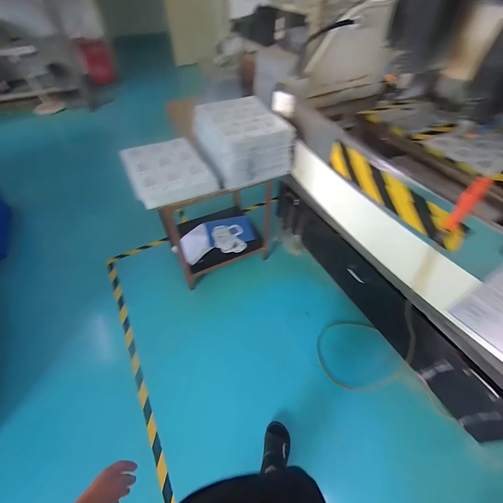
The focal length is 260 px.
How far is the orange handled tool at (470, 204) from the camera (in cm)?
66.3
